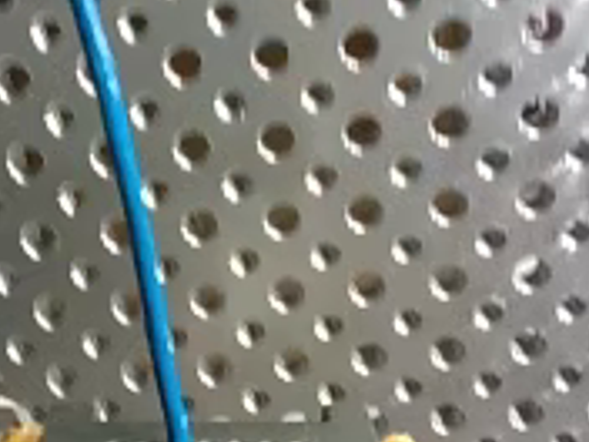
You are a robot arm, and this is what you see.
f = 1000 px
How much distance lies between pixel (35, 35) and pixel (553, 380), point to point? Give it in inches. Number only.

6.1

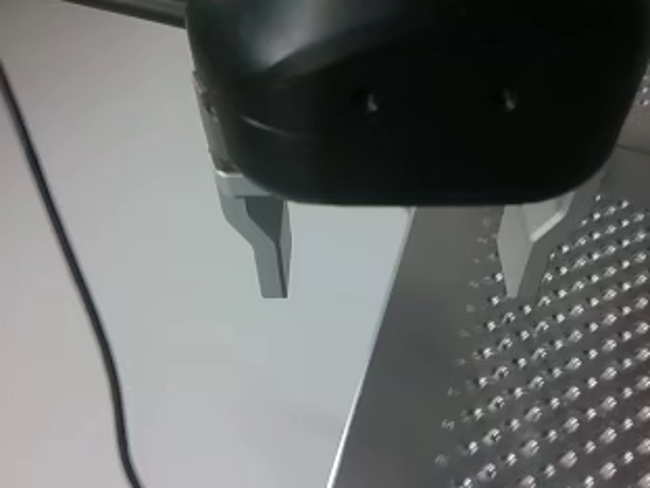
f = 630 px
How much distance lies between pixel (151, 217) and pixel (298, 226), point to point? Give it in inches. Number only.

3.8

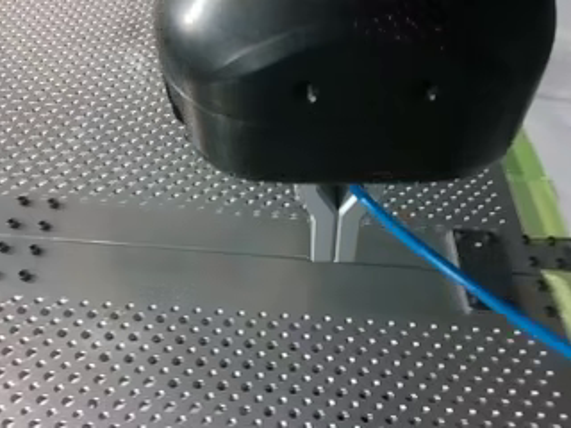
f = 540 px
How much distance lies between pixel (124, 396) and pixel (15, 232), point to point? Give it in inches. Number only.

8.2

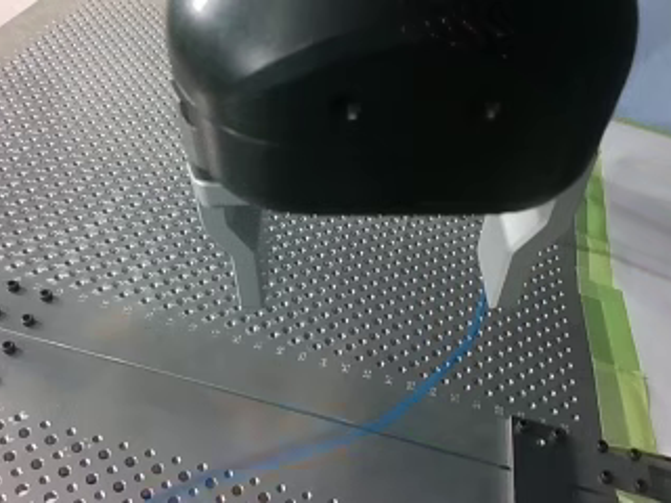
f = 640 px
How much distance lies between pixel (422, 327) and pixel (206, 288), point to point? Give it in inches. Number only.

8.3

